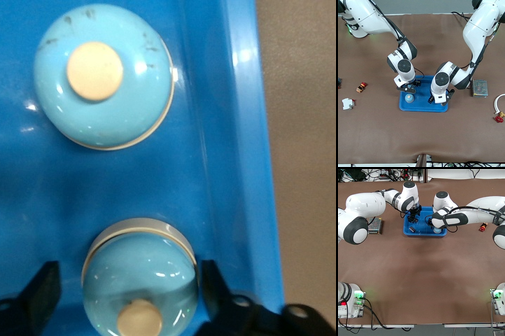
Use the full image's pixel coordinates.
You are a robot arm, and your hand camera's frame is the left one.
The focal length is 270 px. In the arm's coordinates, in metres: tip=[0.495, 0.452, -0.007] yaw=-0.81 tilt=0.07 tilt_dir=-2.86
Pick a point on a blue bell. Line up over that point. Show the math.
Blue bell: pixel (140, 276)
Spot straight below the gripper: (130, 267)
Offset right in the picture ≈ 0.009 m
Offset up in the picture ≈ 0.019 m (measured in the arm's xy plane; from this camera angle, the point appears below the landing spot)
Picture right, in the arm's axes = (cos(yaw), sin(yaw)) = (cos(-0.81), sin(-0.81)) = (0.689, -0.724)
Picture up, in the arm's axes = (-sin(yaw), cos(yaw)) = (0.724, 0.689)
Move = offset right × picture right + offset up × picture up = 0.009 × (0.689, -0.724) + 0.019 × (0.724, 0.689) = (0.020, 0.007) m
Target = tip + move = (0.495, 0.452) + (0.020, 0.007) = (0.515, 0.459) m
Length of the move = √(0.020² + 0.007²) = 0.021 m
Lined up before moving (within 0.02 m)? 0.021 ≥ 0.02, so no
